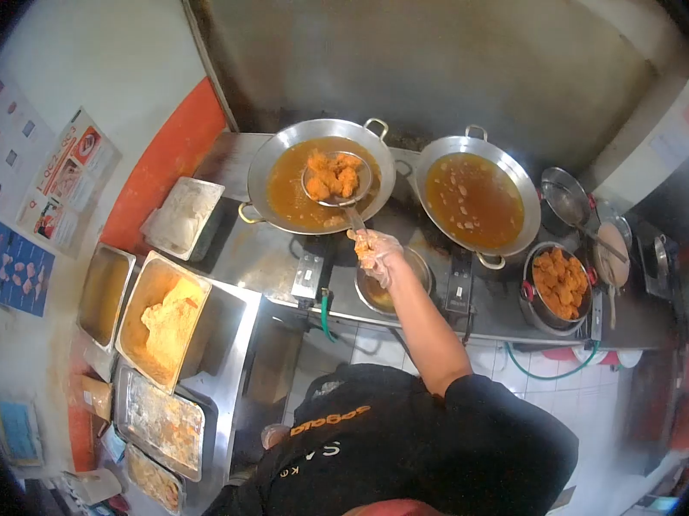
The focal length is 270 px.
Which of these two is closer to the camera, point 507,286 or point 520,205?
point 520,205

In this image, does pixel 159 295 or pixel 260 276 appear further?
pixel 260 276

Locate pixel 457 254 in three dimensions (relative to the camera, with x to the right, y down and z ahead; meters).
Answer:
(0.417, -0.011, 0.917)

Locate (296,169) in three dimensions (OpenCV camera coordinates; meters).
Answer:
(-0.166, -0.306, 0.874)

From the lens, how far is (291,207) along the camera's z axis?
809 millimetres

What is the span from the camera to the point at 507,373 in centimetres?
141.8

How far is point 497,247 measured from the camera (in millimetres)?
743

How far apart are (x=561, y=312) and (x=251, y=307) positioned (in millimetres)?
1043

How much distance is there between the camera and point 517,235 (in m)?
0.76

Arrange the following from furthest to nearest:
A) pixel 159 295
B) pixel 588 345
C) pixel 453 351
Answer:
pixel 588 345 → pixel 159 295 → pixel 453 351

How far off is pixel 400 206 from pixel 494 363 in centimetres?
121.6

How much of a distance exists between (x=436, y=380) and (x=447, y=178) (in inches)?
26.37

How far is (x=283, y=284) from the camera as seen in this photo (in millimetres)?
953

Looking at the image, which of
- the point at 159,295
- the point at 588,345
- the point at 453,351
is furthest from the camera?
the point at 588,345

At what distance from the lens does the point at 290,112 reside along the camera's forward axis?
1.25 metres

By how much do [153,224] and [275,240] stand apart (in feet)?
1.76

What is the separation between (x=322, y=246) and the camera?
3.101 ft

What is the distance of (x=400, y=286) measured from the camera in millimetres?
486

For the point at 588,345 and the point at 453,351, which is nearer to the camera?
the point at 453,351

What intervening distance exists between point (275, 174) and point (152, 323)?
0.63 metres

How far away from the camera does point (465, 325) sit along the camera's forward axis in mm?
842

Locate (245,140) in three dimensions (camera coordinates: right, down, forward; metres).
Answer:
(-0.493, -0.574, 1.151)

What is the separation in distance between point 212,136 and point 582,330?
204.1 cm
